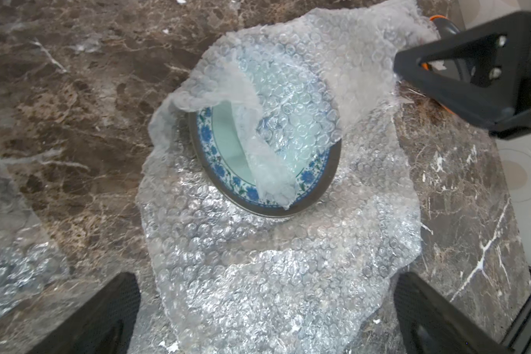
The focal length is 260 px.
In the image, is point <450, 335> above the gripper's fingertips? no
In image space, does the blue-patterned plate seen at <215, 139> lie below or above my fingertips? above
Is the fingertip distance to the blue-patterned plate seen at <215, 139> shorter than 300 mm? yes
